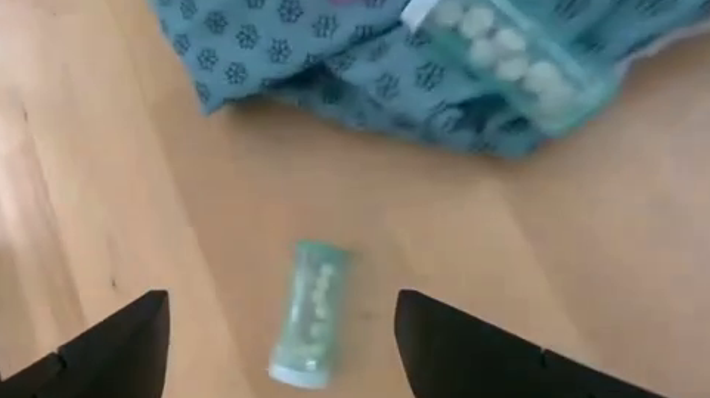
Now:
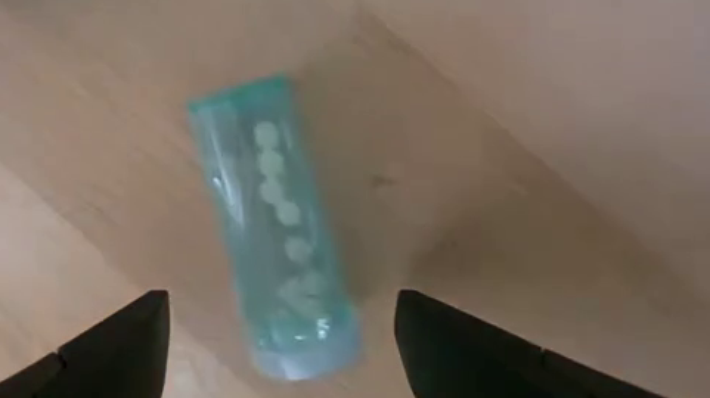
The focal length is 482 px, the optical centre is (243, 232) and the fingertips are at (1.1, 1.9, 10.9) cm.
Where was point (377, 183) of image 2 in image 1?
[366, 316]
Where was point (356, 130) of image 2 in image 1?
[368, 288]
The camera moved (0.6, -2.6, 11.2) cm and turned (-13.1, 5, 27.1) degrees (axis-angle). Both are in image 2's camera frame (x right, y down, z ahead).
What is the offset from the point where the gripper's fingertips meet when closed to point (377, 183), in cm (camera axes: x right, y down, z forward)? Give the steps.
Same point in image 1: (366, 316)
Lens distortion: small
Corrected for the turn = (366, 316) rotated by (13.1, -5, -27.1) degrees = (322, 154)
Parallax in x = 322 − 377 = -55 px
Pixels from centre = 322 − 243 = 79 px
Depth = (focal length × move right − pixels from centre × move ahead) ÷ parallax = (482 × 0.6 − 79 × 11.2) ÷ (-55) = (289.2 − 884.8) ÷ (-55) = -595.6 ÷ (-55) = 10.8 cm
Right of the camera = (x − centre x) × depth ÷ focal length = (377 − 243) × 10.8 ÷ 482 = 3.0 cm
Down from the camera = (y − centre y) × depth ÷ focal length = (183 − 232) × 10.8 ÷ 482 = -1.1 cm
From the fingertips = (right, down, depth) − fingertips = (3.0, -1.1, 10.8) − (1.1, 1.9, 10.9) = (1.9, -3.0, -0.1) cm
Between the fingers? no
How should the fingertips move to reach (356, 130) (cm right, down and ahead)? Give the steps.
Same point in image 1: (368, 288)
Lens distortion: small
Corrected for the turn = (368, 288) rotated by (13.1, -5, -27.1) degrees = (313, 128)
Parallax in x = 313 − 356 = -43 px
Pixels from centre = 313 − 243 = 70 px
Depth = (focal length × move right − pixels from centre × move ahead) ÷ parallax = (482 × 0.6 − 70 × 11.2) ÷ (-43) = (289.2 − 784) ÷ (-43) = -494.8 ÷ (-43) = 11.5 cm
Right of the camera = (x − centre x) × depth ÷ focal length = (356 − 243) × 11.5 ÷ 482 = 2.7 cm
Down from the camera = (y − centre y) × depth ÷ focal length = (130 − 232) × 11.5 ÷ 482 = -2.4 cm
From the fingertips = (right, down, depth) − fingertips = (2.7, -2.4, 11.5) − (1.1, 1.9, 10.9) = (1.6, -4.3, 0.6) cm
Between the fingers? no
